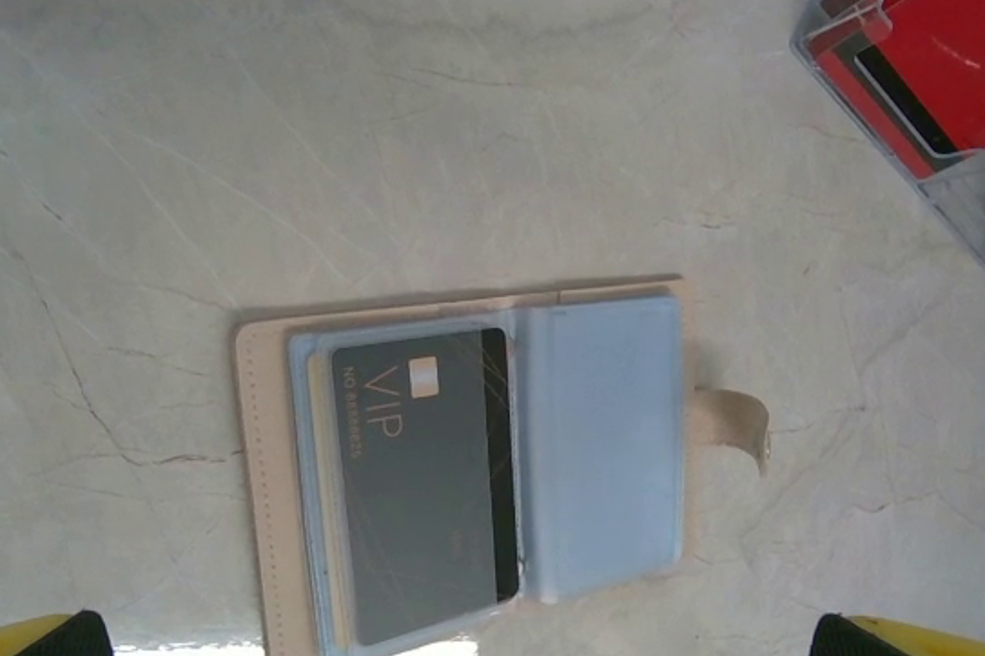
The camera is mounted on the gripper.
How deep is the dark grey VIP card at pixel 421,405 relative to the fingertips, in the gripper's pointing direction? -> The remaining forward travel before the fingers are even with the dark grey VIP card at pixel 421,405 is 11.0 centimeters.
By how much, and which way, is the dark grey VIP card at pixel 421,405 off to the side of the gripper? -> In the left-right direction, the dark grey VIP card at pixel 421,405 is displaced from the claw by 1.0 centimeters left.
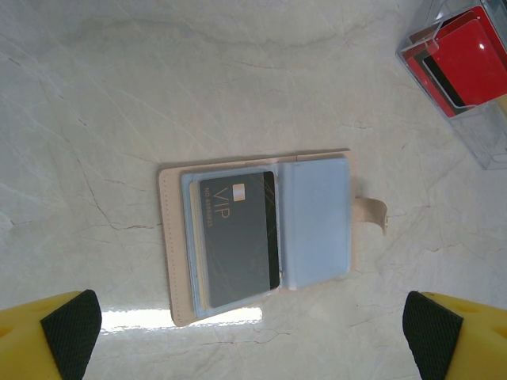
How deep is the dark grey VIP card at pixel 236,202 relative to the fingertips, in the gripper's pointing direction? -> The remaining forward travel before the fingers are even with the dark grey VIP card at pixel 236,202 is 11.2 centimeters.
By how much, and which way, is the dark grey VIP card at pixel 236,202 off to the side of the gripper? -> In the left-right direction, the dark grey VIP card at pixel 236,202 is displaced from the claw by 0.9 centimeters left.
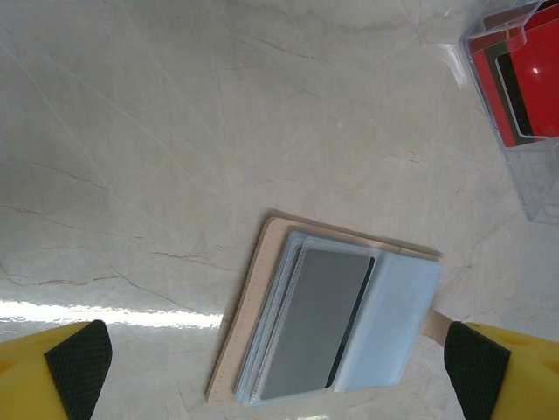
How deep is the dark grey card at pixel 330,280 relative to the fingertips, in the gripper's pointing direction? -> The remaining forward travel before the fingers are even with the dark grey card at pixel 330,280 is 8.3 centimeters.
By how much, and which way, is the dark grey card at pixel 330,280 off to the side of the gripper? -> In the left-right direction, the dark grey card at pixel 330,280 is displaced from the claw by 3.0 centimeters right.
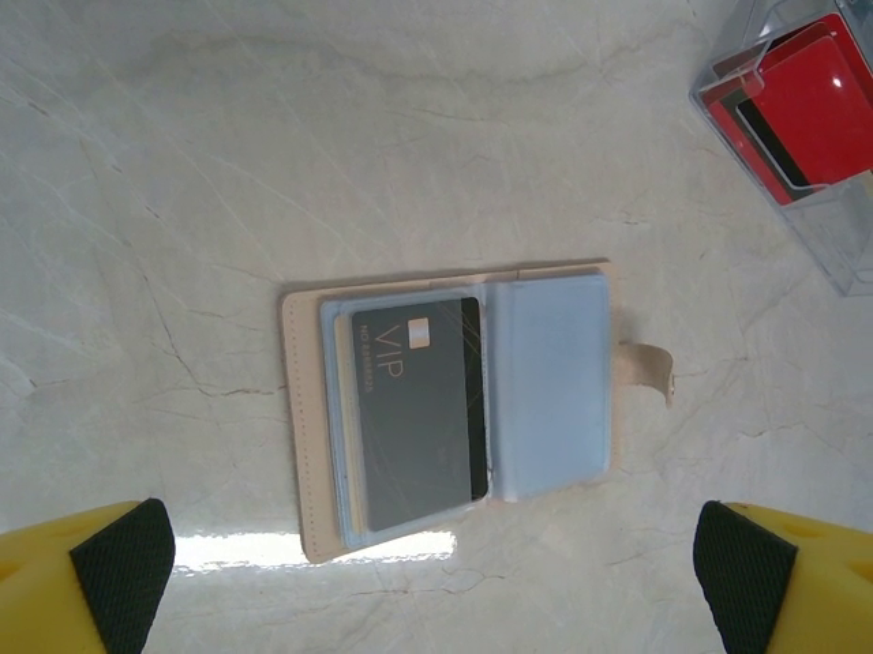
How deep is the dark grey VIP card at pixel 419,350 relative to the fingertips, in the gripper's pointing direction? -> The remaining forward travel before the fingers are even with the dark grey VIP card at pixel 419,350 is 11.3 centimeters.
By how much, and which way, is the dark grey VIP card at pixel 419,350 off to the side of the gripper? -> In the left-right direction, the dark grey VIP card at pixel 419,350 is displaced from the claw by 0.4 centimeters left.
